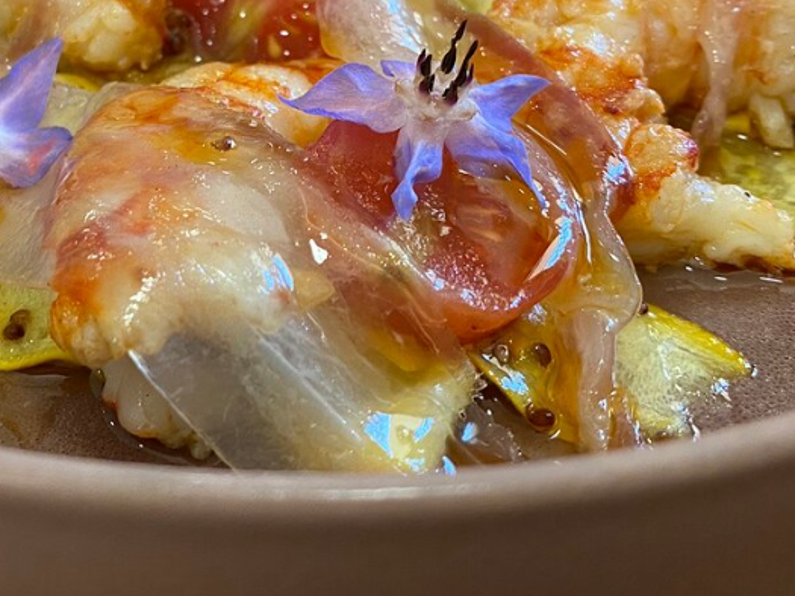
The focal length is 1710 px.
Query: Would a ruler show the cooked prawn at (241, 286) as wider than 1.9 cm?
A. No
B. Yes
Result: B
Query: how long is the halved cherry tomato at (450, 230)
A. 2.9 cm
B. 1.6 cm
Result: A
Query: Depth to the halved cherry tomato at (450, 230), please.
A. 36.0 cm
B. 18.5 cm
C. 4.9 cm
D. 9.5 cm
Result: B
